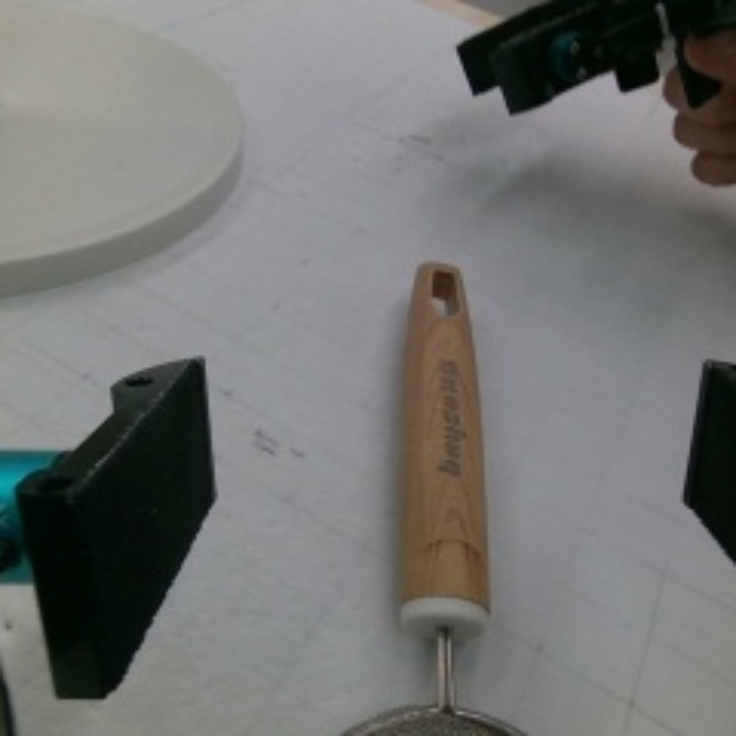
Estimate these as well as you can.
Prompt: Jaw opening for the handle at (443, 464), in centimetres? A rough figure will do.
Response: 2 centimetres

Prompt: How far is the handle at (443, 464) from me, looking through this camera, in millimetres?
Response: 171 millimetres.

